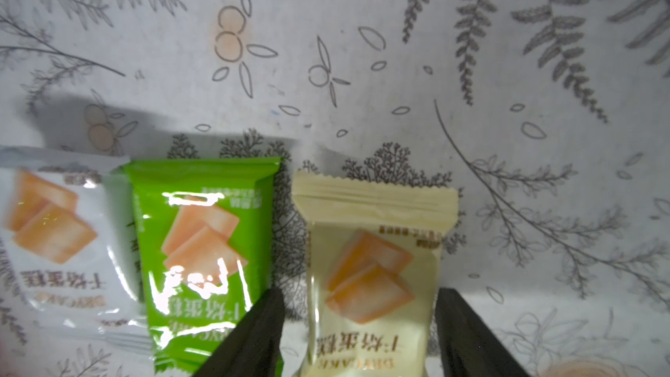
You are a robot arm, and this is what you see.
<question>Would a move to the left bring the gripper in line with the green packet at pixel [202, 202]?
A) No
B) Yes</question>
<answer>B) Yes</answer>
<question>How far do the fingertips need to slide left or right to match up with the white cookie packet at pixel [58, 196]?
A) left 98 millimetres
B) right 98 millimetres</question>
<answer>A) left 98 millimetres</answer>
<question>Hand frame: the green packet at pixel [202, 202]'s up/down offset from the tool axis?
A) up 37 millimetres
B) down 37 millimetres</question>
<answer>A) up 37 millimetres</answer>
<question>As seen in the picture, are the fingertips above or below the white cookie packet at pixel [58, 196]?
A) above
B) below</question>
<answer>B) below</answer>
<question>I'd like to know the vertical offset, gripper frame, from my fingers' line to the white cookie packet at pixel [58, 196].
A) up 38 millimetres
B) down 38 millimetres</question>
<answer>A) up 38 millimetres</answer>
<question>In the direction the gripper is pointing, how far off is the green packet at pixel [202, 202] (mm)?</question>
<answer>6 millimetres.</answer>
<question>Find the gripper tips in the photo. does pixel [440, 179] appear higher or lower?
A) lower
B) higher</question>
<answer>B) higher</answer>
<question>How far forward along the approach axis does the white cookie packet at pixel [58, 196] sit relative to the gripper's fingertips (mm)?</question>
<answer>7 millimetres.</answer>
